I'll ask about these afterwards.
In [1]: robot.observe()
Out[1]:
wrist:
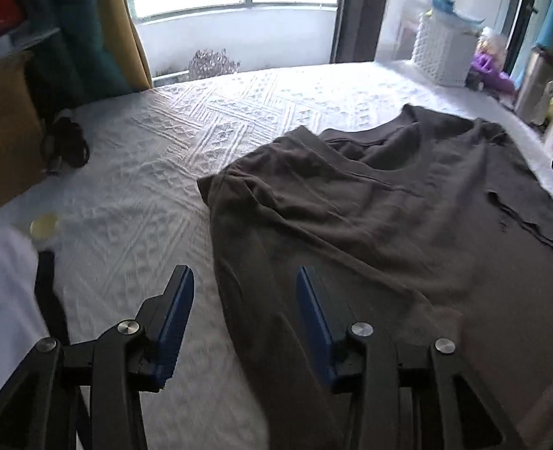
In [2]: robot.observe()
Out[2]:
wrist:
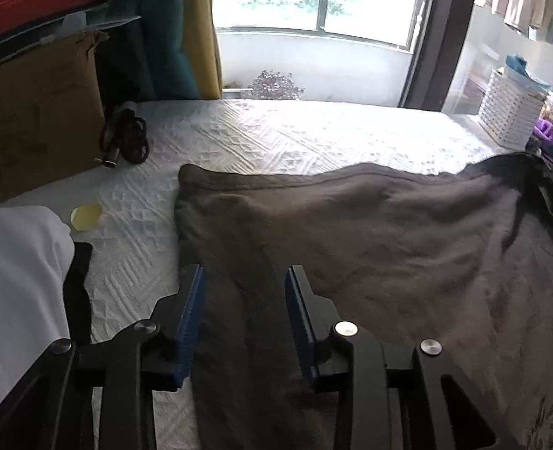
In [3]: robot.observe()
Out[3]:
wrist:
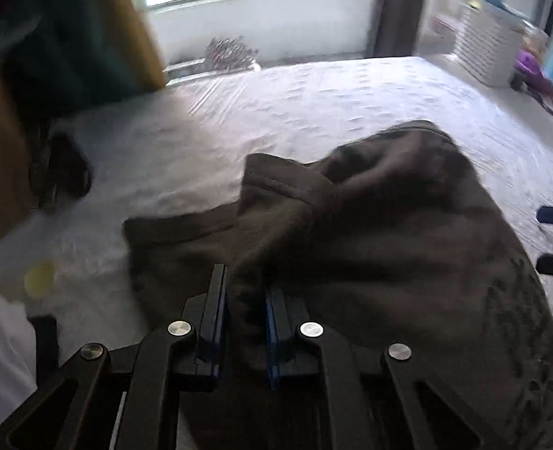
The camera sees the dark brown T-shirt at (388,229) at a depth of 16.7 cm.
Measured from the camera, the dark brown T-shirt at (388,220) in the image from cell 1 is 22.7 cm away.
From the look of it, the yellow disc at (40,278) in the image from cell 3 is 14.8 cm from the camera.
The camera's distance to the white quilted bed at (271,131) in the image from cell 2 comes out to 31.7 cm.
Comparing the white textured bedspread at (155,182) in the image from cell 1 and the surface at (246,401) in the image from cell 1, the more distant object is the white textured bedspread at (155,182) in the image from cell 1.
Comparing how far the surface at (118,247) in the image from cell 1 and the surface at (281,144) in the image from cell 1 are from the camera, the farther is the surface at (281,144) in the image from cell 1.
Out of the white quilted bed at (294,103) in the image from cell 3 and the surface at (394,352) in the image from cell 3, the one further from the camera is the white quilted bed at (294,103) in the image from cell 3.
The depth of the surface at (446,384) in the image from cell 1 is 5.8 cm.
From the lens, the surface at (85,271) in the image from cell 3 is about 15.8 cm away.
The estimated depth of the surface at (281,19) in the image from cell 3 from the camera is 144.1 cm.
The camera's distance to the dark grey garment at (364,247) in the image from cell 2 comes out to 21.6 cm.
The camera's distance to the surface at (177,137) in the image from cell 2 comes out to 28.6 cm.
